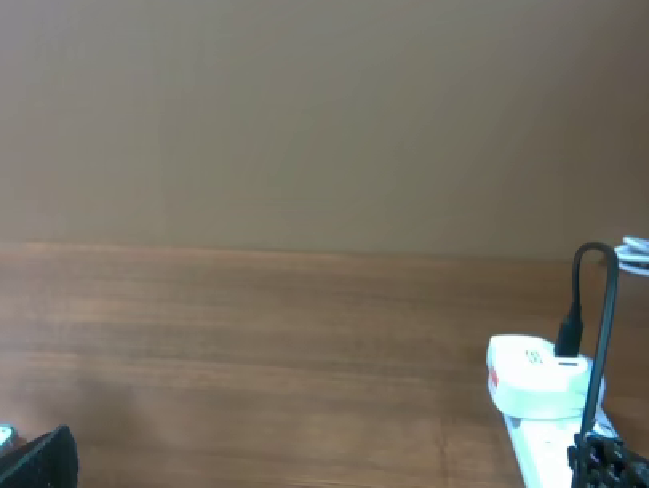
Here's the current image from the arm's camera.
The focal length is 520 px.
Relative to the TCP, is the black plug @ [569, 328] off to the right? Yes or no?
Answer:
Yes.
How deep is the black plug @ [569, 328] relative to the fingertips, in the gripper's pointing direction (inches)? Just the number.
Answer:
8.9
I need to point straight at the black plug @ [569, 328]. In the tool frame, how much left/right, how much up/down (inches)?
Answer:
6.3 to the right and 4.3 down
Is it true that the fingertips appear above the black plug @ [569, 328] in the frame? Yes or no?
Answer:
No.
